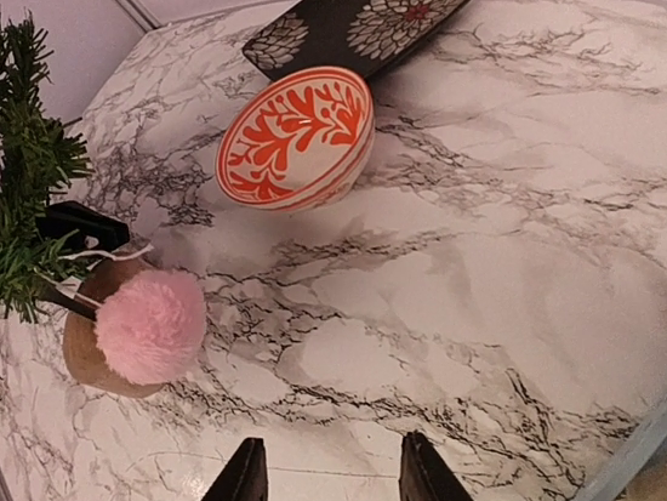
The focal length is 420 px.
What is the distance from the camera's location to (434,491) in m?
0.068

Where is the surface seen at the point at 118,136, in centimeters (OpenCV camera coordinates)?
(-30.6, -16.1, 52.6)

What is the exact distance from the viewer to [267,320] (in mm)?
273

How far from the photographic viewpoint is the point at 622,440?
152mm

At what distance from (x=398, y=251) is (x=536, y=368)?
0.354 feet

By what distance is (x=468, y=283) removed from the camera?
22.5 centimetres

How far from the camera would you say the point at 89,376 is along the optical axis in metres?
0.259

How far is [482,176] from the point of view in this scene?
0.251 metres

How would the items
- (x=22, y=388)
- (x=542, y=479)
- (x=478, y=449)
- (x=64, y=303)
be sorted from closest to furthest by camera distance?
(x=542, y=479)
(x=478, y=449)
(x=64, y=303)
(x=22, y=388)

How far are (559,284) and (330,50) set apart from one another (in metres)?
0.296

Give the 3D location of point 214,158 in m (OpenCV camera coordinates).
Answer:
(-0.115, -0.088, 0.385)

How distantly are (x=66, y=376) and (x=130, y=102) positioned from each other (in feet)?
1.381

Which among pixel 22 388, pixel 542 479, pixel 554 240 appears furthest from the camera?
pixel 22 388

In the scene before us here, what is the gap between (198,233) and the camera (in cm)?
34.4

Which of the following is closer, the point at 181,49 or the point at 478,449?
the point at 478,449

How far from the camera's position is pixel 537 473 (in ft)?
0.539

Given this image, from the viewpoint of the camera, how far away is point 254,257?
0.994ft

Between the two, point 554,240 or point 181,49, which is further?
point 181,49

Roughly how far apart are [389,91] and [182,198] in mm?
214

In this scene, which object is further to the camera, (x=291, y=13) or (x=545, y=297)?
(x=291, y=13)

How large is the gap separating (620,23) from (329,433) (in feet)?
1.226

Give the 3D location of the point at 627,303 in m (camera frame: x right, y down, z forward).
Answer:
(0.152, 0.028, 0.179)

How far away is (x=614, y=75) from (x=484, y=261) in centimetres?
17.6
